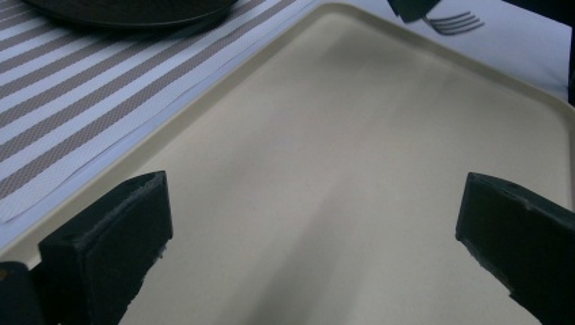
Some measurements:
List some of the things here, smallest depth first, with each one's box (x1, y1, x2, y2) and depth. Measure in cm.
1. beige tray: [1, 4, 574, 325]; 19.1 cm
2. striped placemat: [0, 0, 311, 223]; 20.0 cm

